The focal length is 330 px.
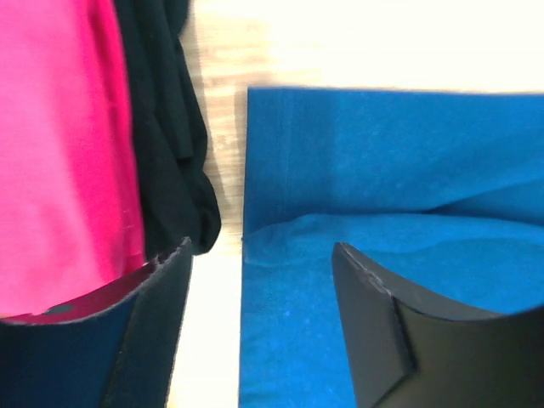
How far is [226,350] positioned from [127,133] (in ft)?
0.499

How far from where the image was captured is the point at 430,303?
0.252ft

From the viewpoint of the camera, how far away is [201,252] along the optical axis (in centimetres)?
17.4

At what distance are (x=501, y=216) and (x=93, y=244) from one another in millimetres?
224

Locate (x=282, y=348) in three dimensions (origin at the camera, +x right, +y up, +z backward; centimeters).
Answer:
(0.6, -9.5, -22.1)

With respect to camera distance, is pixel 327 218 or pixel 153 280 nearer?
pixel 153 280

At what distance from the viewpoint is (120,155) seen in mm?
142

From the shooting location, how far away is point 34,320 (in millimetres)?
62

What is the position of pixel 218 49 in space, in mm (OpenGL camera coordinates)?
(-31, 88, -187)

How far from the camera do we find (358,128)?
0.632 feet

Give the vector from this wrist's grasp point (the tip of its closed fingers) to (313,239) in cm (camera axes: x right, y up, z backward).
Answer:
(2.6, 0.0, -3.6)

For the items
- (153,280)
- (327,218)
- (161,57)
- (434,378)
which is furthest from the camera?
(327,218)

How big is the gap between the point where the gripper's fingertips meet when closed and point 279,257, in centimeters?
4.7

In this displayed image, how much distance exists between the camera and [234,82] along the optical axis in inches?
7.47

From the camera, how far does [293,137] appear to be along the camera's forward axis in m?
0.193

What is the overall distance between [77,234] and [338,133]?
0.141 meters

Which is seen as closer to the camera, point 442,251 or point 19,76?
point 19,76

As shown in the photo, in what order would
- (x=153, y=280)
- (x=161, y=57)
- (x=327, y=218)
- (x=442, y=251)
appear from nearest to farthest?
(x=153, y=280)
(x=161, y=57)
(x=327, y=218)
(x=442, y=251)

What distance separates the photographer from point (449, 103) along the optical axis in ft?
0.624

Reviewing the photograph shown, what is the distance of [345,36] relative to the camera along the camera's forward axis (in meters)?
0.185

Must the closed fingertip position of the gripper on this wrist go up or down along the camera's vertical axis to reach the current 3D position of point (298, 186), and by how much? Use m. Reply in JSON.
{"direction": "up", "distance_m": 0.030}

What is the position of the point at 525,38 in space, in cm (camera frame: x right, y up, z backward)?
(14.2, 9.4, -18.5)

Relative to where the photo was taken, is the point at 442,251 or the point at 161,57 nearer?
the point at 161,57

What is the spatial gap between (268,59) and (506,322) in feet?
0.581

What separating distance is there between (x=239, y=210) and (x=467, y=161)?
13.9 centimetres

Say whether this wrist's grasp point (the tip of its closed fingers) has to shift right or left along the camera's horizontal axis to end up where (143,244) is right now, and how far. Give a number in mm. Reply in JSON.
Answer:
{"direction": "left", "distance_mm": 58}

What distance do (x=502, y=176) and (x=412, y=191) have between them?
0.055 metres
